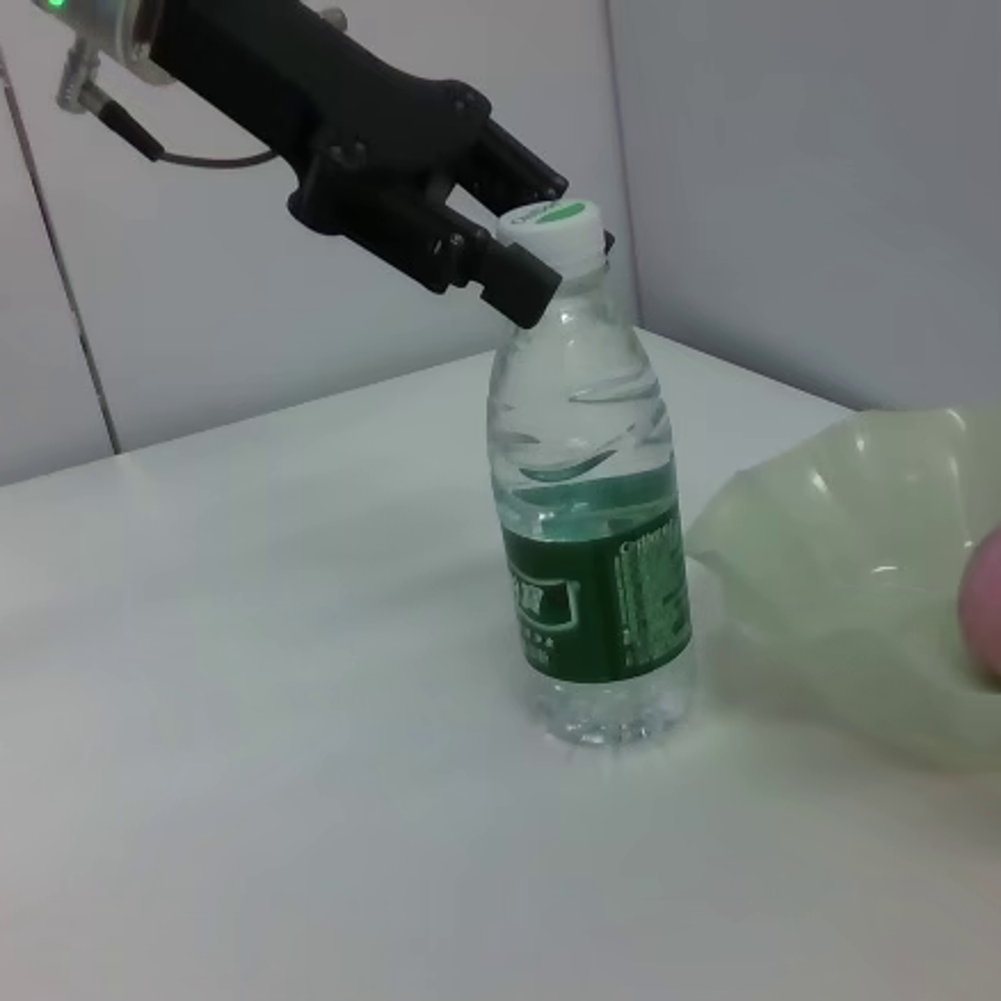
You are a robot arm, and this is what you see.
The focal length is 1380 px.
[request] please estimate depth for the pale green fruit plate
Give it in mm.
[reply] Around 539 millimeters.
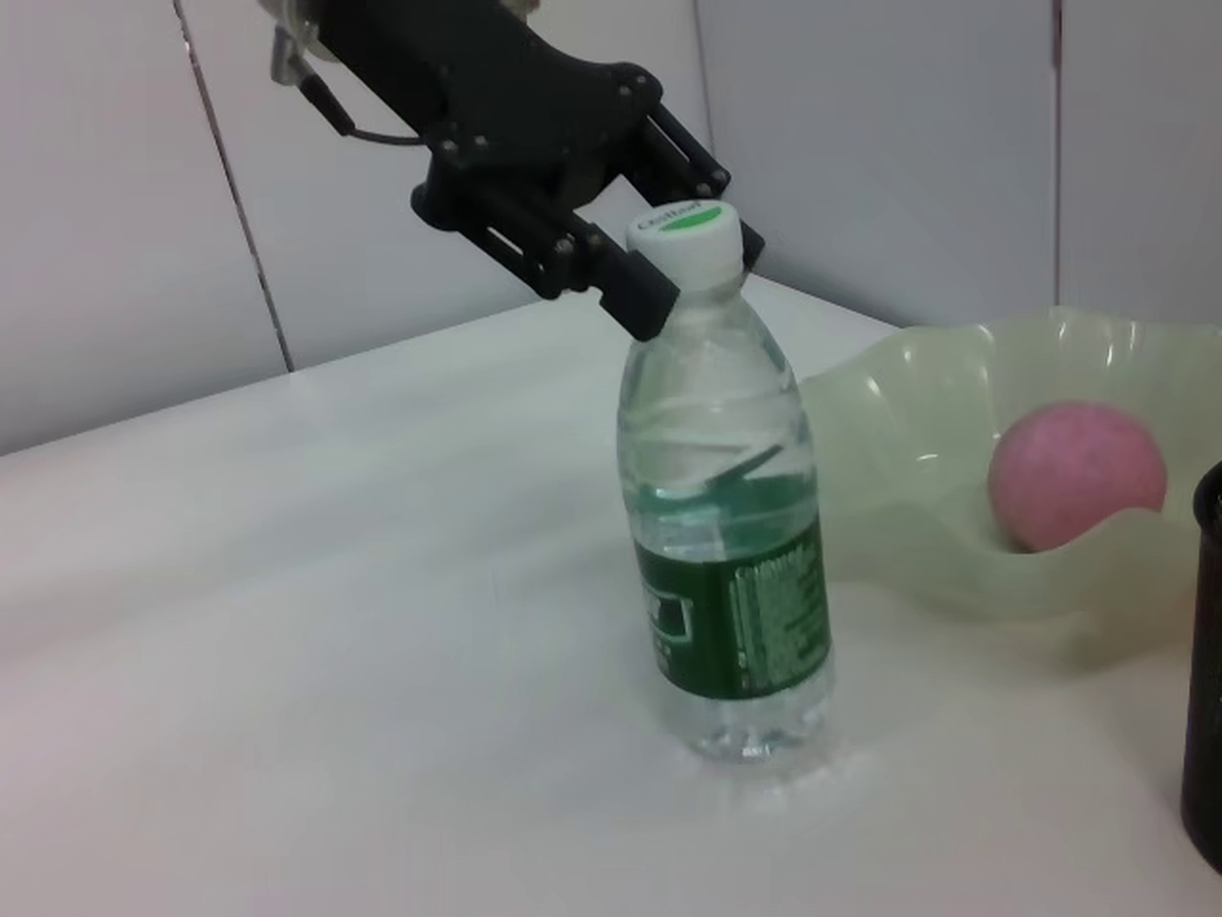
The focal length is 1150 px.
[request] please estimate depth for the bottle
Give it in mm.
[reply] Around 341 millimeters.
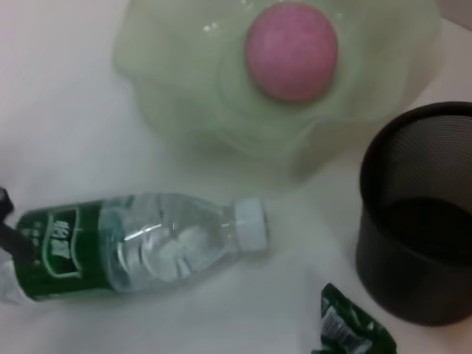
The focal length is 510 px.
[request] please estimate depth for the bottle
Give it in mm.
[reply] Around 301 millimeters.
